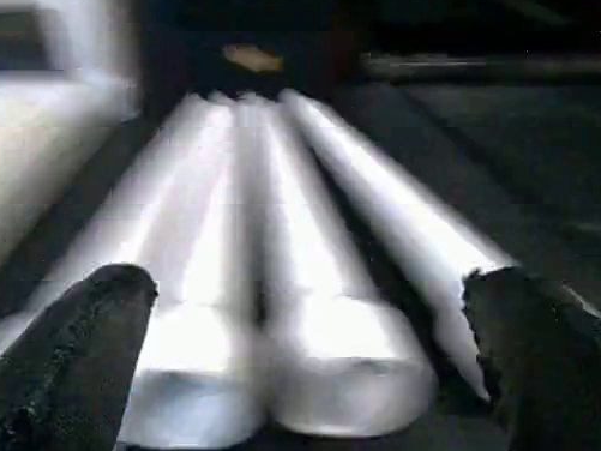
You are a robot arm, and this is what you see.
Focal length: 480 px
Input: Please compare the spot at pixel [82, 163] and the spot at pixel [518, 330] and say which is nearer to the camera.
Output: spot at pixel [518, 330]
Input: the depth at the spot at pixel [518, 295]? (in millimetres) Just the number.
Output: 84
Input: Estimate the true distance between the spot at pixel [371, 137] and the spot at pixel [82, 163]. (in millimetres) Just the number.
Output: 279
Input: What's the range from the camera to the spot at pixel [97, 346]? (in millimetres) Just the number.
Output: 75
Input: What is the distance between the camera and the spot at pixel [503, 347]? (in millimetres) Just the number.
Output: 87
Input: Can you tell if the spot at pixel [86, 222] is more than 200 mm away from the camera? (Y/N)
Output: Y
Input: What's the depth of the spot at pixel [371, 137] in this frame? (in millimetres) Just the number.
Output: 476
